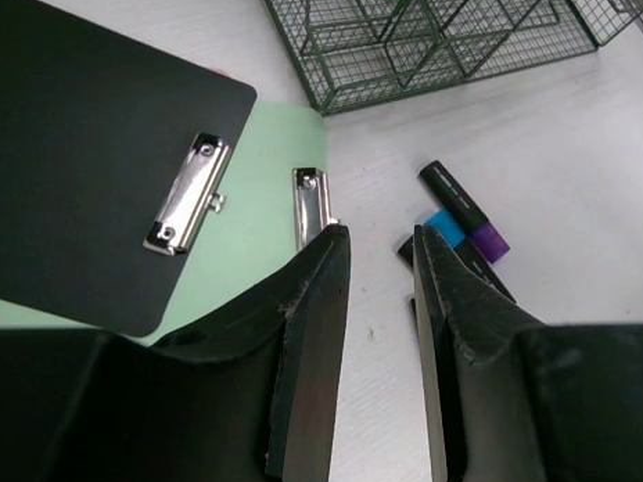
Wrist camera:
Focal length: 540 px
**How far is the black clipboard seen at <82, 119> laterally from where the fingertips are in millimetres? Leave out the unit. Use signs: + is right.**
-229

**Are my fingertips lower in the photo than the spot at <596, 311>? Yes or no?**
no

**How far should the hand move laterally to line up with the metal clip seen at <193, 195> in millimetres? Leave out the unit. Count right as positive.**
-148

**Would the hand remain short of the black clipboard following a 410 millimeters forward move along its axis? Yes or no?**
no

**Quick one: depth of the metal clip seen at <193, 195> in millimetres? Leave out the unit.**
402

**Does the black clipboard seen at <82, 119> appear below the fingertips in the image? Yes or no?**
no

